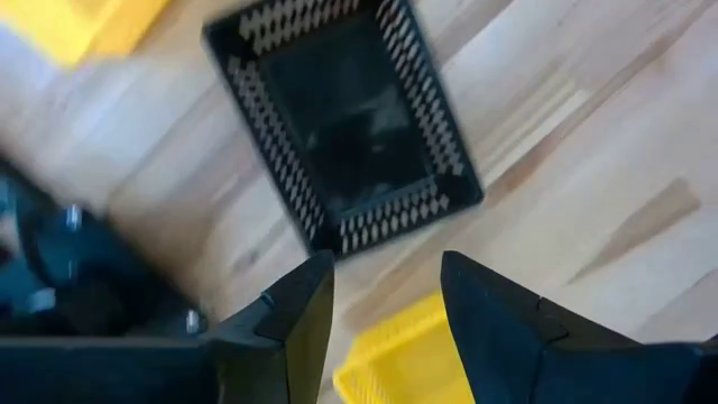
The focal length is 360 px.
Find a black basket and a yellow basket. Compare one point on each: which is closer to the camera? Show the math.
Black basket: pixel (325, 63), depth ≈ 25.2 cm
Yellow basket: pixel (402, 368), depth ≈ 30.5 cm
Comparison: 25.2 < 30.5
Closer: black basket
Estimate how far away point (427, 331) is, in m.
0.299
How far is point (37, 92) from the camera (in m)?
0.251
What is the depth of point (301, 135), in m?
0.261
